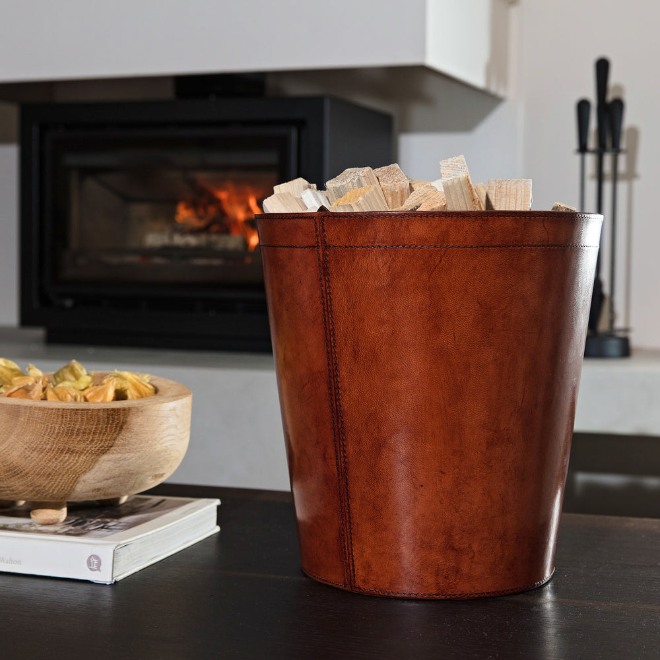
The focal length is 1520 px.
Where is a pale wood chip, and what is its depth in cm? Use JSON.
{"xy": [459, 185], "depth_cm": 127.8}
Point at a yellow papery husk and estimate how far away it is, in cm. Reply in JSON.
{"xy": [132, 385], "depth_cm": 139.2}
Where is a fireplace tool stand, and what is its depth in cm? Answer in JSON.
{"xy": [603, 150], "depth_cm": 321.6}
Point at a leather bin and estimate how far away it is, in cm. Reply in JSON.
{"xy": [428, 392], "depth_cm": 125.0}
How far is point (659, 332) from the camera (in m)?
3.625
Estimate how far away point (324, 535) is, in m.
1.316
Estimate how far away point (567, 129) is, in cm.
373.2
